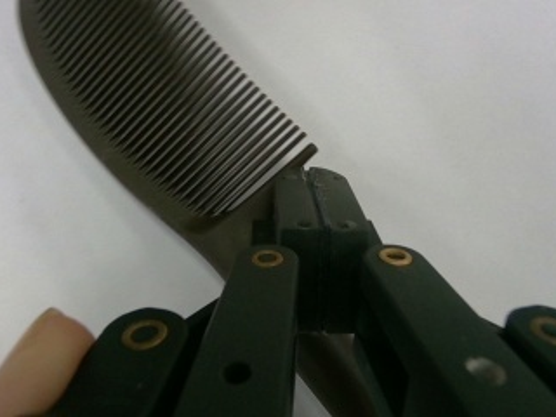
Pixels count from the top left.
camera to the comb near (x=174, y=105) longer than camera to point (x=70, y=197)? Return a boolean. False
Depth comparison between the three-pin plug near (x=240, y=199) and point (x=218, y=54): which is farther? No three-pin plug in view, so I can't say.
